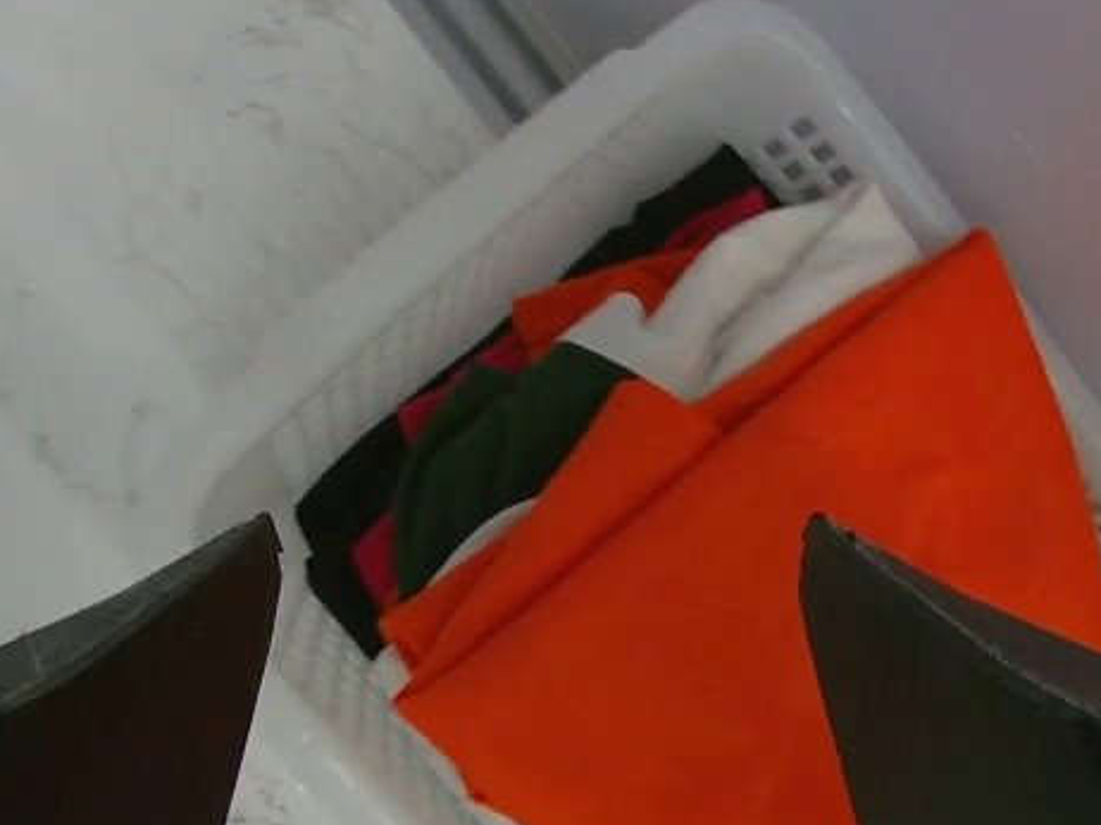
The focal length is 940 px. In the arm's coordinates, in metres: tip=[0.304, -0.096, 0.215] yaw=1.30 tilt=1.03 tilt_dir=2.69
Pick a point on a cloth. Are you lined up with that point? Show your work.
Cloth: pixel (616, 692)
Where the gripper would land, going straight down: (406, 545)
Gap right in the picture ≈ 0.049 m
Gap up in the picture ≈ -0.039 m
Picture right, in the arm's axes = (cos(yaw), sin(yaw)) = (cos(1.30), sin(1.30)) = (0.267, 0.964)
Picture up, in the arm's axes = (-sin(yaw), cos(yaw)) = (-0.964, 0.267)
Move = gap right * picture right + gap up * picture up = 0.049 * (0.267, 0.964) + (-0.039) * (-0.964, 0.267) = (0.051, 0.037) m
New position = tip + move = (0.304, -0.096) + (0.051, 0.037) = (0.355, -0.059) m
Length of the move = sqrt(0.051^2 + 0.037^2) = 0.063 m
Lined up (within 0.02 m)? 0.063 >= 0.02, so no
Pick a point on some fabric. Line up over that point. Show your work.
Fabric: pixel (499, 437)
Where the gripper would land, going straight down: (406, 545)
Gap right in the picture ≈ 0.025 m
Gap up in the picture ≈ 0.031 m
Picture right, in the arm's axes = (cos(yaw), sin(yaw)) = (cos(1.30), sin(1.30)) = (0.267, 0.964)
Picture up, in the arm's axes = (-sin(yaw), cos(yaw)) = (-0.964, 0.267)
Move = gap right * picture right + gap up * picture up = 0.025 * (0.267, 0.964) + 0.031 * (-0.964, 0.267) = (-0.023, 0.032) m
New position = tip + move = (0.304, -0.096) + (-0.023, 0.032) = (0.281, -0.064) m
Length of the move = sqrt((-0.023)^2 + 0.032^2) = 0.039 m
Already lined up (within 0.02 m)? 0.039 >= 0.02, so no
